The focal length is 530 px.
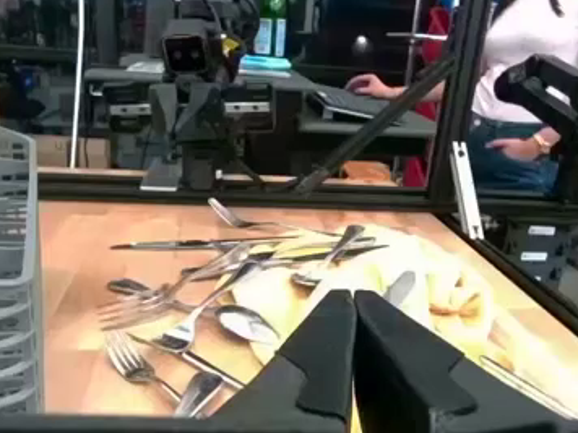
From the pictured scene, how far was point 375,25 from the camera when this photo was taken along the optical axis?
10.918ft

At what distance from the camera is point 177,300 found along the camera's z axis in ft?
1.64

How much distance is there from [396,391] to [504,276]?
2.046 feet

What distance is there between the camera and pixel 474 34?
0.75 m

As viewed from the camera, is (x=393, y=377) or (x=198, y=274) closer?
(x=393, y=377)

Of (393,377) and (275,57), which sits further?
(275,57)

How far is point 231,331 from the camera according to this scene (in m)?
0.44

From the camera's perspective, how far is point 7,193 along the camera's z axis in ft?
1.48

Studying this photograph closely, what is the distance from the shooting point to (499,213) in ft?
2.92

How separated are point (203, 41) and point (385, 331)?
20.17 inches

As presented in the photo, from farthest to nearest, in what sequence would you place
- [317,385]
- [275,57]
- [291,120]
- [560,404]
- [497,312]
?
[275,57] → [291,120] → [497,312] → [560,404] → [317,385]

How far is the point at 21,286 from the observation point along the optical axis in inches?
9.23

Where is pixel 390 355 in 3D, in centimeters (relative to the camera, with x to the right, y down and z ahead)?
(1.4, 2.0, 7.5)

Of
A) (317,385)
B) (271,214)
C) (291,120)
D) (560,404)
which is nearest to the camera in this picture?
(317,385)

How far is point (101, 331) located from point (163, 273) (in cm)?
13.0

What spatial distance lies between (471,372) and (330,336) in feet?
0.07

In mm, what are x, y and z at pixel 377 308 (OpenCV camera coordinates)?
(16, 17, 94)

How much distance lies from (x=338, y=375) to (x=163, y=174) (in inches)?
30.09

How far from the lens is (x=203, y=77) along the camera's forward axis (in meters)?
0.56

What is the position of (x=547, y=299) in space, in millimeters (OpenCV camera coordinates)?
(285, 91, 573)

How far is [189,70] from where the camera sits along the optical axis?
0.57 metres

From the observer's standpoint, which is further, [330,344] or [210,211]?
[210,211]

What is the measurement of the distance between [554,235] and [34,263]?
877 millimetres
